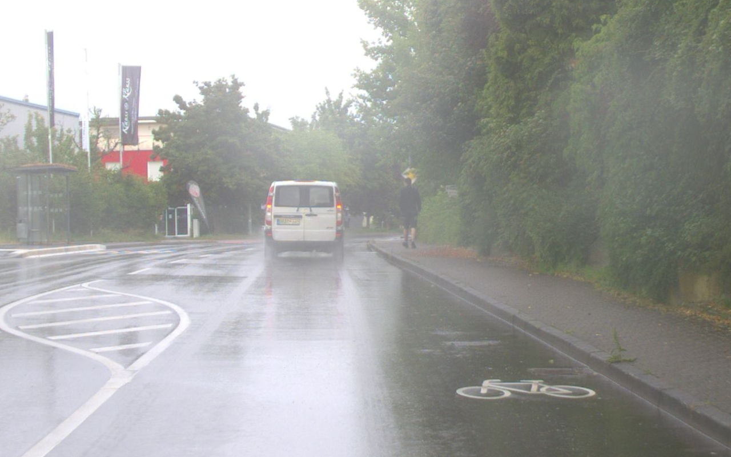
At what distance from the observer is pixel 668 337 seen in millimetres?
17155

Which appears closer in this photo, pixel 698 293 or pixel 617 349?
pixel 617 349

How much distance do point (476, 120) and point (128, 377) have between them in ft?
77.1

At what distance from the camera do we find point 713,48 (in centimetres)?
1873

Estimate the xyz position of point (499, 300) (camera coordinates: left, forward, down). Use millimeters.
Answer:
(-1661, 24299, 892)

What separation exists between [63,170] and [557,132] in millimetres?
38528

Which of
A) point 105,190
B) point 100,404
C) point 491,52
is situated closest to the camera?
point 100,404

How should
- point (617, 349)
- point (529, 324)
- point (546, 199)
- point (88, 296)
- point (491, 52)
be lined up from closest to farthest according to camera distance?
point (617, 349) < point (529, 324) < point (88, 296) < point (546, 199) < point (491, 52)

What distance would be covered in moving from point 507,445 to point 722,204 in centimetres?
1169

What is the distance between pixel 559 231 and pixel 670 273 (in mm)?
8691

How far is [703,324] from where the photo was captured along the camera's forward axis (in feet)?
60.3

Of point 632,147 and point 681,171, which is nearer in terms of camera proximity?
point 681,171

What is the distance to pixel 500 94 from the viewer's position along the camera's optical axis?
35.9 meters

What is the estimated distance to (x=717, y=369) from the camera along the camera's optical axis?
1423cm

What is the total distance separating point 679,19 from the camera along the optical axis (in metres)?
20.3

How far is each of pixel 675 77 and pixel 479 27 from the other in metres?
20.1

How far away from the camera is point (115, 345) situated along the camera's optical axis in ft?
59.0

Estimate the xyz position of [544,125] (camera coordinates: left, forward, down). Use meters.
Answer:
(-2.87, 31.34, -1.64)

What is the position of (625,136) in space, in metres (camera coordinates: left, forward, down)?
(-3.62, 27.22, -1.28)

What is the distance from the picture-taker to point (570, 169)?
1244 inches

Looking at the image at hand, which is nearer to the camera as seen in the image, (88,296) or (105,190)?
(88,296)

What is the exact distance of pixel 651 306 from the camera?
21.3 metres

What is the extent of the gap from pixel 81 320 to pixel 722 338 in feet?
25.8
